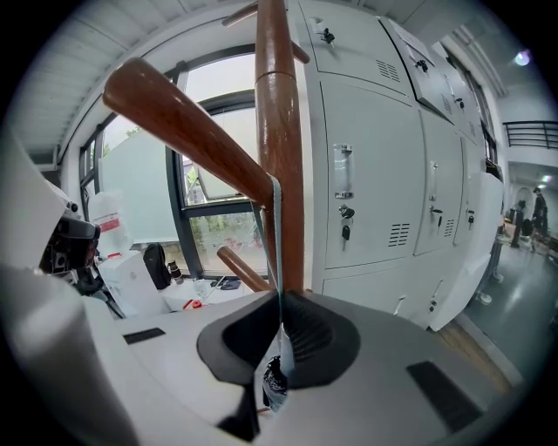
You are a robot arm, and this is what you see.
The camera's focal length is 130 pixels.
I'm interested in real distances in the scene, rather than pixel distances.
Distance (the spot at pixel (x=185, y=245), the spot at pixel (x=176, y=227)) ... 17cm
Distance (the spot at pixel (x=320, y=241), the spot at pixel (x=391, y=198)) ... 20cm
Distance (the spot at pixel (x=282, y=137), the spot at pixel (x=285, y=282)) ... 13cm
the spot at pixel (x=366, y=290) farther than the spot at pixel (x=320, y=241) by ... 5cm
sensor-to-spot at pixel (x=285, y=282) distance ... 12cm
the spot at pixel (x=391, y=198) depth ... 25cm
